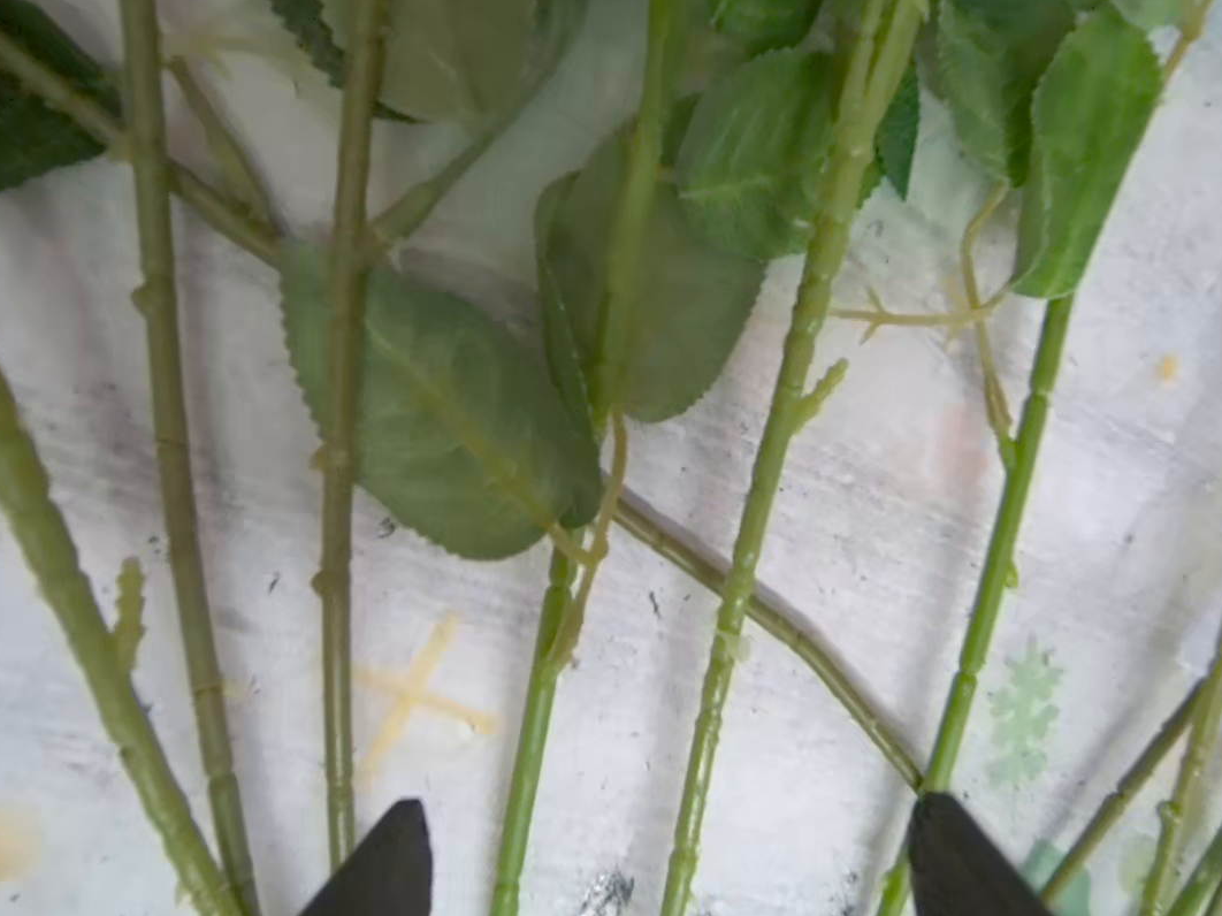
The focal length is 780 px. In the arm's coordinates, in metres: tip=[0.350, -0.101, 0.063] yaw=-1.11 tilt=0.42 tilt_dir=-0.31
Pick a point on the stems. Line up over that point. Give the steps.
Stems: pixel (527, 758)
Where the gripper would land: (595, 641)
Error right in the image ≈ -0.013 m
Error up in the image ≈ -0.018 m
Image right, in the arm's axes = (cos(yaw), sin(yaw)) = (cos(-1.11), sin(-1.11)) = (0.445, -0.896)
Image up, in the arm's axes = (-sin(yaw), cos(yaw)) = (0.896, 0.445)
Move = error right · image right + error up · image up = -0.013 · (0.445, -0.896) + (-0.018) · (0.896, 0.445) = (-0.022, 0.004) m
Target = tip + move = (0.350, -0.101) + (-0.022, 0.004) = (0.328, -0.097) m
Length of the move = √((-0.022)² + 0.004²) = 0.022 m
Lined up already (within 0.02 m)? 0.022 ≥ 0.02, so no
